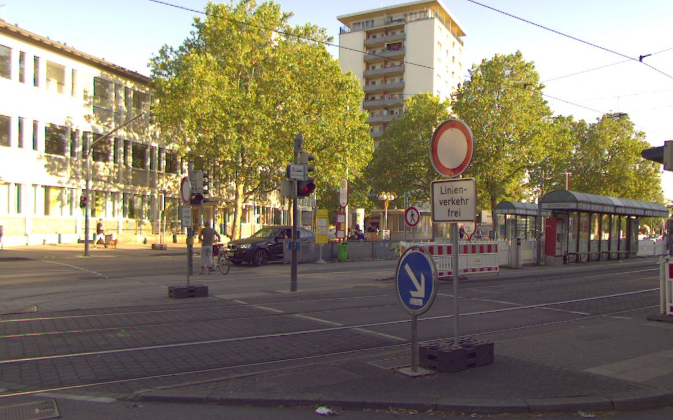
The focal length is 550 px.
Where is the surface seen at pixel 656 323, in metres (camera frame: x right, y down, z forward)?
(5.29, 1.81, 9.13)

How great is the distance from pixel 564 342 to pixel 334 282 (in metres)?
8.21

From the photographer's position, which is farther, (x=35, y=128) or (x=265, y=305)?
(x=35, y=128)

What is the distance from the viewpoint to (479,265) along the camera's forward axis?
1752cm

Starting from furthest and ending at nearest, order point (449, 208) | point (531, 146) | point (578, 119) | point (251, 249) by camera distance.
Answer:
point (578, 119) > point (531, 146) > point (251, 249) > point (449, 208)

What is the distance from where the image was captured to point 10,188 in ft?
105

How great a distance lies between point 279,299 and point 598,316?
20.1 ft

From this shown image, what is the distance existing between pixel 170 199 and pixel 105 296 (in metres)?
35.8

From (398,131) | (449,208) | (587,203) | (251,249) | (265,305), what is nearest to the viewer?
(449,208)

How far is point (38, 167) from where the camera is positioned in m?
33.7

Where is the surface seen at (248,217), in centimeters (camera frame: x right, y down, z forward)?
(-913, 77, 5710)

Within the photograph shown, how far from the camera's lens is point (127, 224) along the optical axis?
41.1 m

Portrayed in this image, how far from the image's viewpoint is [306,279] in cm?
1566

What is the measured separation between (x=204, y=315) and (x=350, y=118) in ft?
108

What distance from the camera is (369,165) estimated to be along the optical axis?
6482 cm

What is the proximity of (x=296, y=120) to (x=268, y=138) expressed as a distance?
21.9 feet

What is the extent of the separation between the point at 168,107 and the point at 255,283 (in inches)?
818

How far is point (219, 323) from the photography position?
28.3 feet

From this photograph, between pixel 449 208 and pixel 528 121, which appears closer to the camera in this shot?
pixel 449 208

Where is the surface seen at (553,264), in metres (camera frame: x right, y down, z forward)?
(8.26, 2.02, 21.07)

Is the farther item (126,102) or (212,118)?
(126,102)

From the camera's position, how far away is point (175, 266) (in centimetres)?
2001

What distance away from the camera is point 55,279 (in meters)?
14.7
